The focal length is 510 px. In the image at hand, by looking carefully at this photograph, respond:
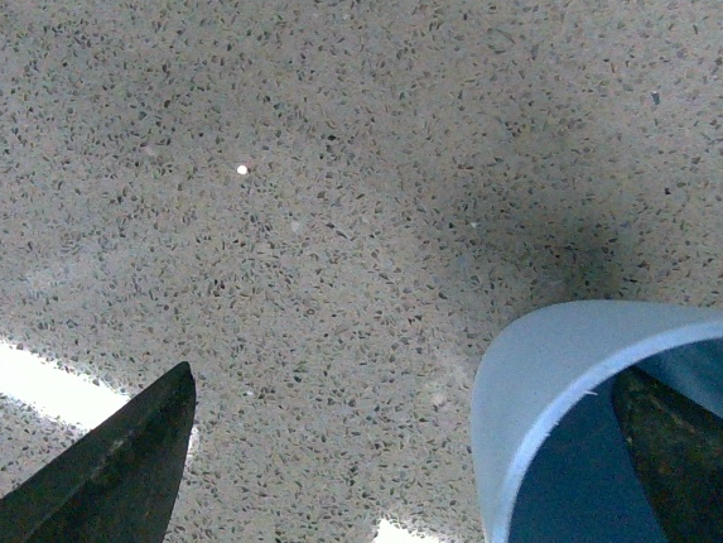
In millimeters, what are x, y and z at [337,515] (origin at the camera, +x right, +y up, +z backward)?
(-9, -90, -184)

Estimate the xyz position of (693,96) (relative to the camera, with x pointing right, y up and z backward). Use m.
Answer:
(0.115, 0.060, -0.175)

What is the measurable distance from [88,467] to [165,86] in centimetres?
15.7

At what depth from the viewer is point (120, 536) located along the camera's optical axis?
73mm

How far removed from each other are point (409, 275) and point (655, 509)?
107mm

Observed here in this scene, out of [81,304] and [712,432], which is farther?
[81,304]

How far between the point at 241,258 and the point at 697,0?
18.3cm

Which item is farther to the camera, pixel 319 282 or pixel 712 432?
pixel 319 282

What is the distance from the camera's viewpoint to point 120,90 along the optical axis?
18.8 cm

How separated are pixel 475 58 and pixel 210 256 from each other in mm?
120

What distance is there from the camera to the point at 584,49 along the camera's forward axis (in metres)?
0.178

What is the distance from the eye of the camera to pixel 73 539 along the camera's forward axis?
6.2 cm

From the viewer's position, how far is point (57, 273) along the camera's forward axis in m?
0.190

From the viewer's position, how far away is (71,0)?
190mm

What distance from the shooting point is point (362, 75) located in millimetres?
183

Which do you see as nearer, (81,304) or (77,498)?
(77,498)

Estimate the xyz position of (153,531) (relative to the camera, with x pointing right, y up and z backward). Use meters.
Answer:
(-0.035, -0.044, -0.083)

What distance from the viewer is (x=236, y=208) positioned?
0.608 feet

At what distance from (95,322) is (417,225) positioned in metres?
0.127

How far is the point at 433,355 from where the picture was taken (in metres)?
0.181

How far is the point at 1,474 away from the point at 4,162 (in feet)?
0.399
